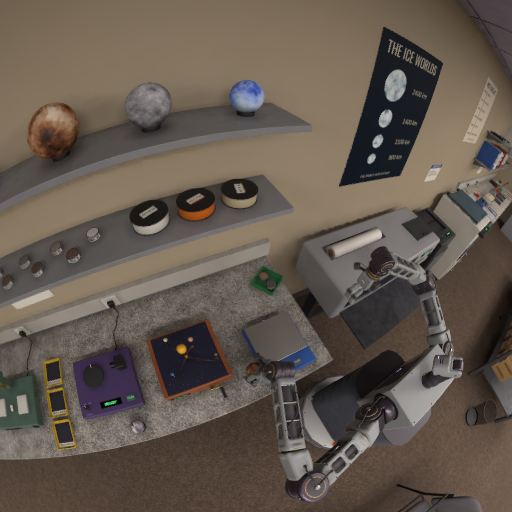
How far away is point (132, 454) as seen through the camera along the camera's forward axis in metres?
1.258

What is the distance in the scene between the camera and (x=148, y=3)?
1.166ft

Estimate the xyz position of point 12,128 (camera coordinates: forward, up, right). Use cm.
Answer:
(39.2, 38.4, -73.3)

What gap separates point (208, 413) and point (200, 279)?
72.9 cm

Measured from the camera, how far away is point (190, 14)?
1.423ft

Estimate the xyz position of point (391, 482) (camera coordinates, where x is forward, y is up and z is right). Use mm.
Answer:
(1166, -1889, 1130)

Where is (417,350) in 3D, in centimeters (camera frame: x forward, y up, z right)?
(198.5, -96.9, 165.5)

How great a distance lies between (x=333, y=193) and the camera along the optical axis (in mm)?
1380

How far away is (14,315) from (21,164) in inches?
36.61

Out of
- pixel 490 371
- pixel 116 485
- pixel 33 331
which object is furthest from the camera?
pixel 490 371

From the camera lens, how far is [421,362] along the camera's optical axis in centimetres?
74.4

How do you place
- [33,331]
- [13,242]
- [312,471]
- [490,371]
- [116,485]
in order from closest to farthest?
[312,471] → [13,242] → [33,331] → [116,485] → [490,371]

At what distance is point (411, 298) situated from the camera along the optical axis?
1.491 metres

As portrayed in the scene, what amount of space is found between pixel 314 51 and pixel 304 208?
85.3 cm

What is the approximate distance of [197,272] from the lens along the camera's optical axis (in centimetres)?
127.5

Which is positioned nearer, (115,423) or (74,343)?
(115,423)

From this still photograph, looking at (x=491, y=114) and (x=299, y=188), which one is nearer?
(x=299, y=188)

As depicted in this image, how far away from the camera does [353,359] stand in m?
1.937

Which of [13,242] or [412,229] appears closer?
[13,242]

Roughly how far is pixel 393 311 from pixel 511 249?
5270 millimetres

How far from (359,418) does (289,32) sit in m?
1.370

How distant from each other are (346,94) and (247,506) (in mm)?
2603

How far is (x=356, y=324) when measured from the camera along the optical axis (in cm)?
134.9
